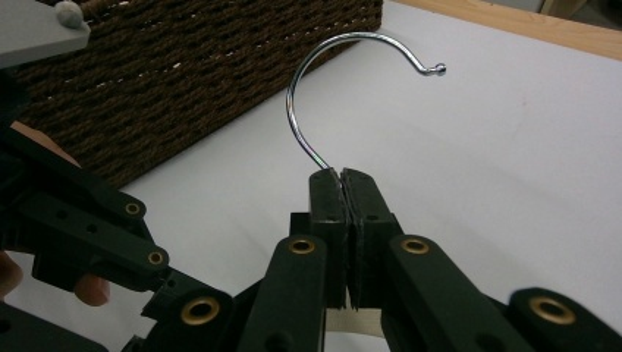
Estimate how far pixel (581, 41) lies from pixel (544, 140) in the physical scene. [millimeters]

about 179 mm

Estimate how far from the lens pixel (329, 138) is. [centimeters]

about 26.2 cm

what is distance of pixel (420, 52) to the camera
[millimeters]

about 324 mm

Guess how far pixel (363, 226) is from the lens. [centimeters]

about 7.8 cm

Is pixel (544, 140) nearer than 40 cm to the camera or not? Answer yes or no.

yes

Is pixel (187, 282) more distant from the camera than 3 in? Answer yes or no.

yes

